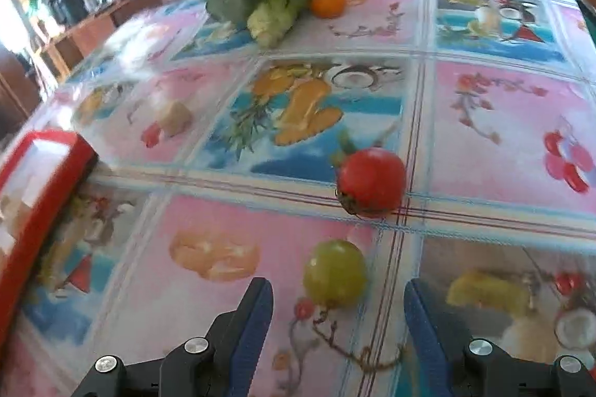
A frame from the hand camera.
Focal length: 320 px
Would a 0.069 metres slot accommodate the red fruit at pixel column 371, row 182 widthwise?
Yes.
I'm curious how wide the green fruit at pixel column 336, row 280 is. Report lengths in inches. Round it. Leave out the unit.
1
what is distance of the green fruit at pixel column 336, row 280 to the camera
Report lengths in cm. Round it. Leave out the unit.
11
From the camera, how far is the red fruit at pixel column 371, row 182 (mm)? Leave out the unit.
131
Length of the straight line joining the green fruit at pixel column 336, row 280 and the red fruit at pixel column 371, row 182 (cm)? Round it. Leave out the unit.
4
